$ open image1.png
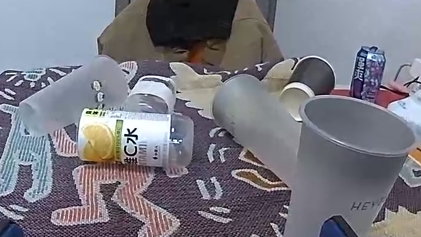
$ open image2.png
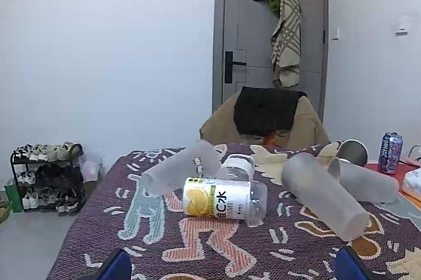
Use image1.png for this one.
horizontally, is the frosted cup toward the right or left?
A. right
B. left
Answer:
B
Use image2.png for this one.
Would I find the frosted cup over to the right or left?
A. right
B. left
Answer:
A
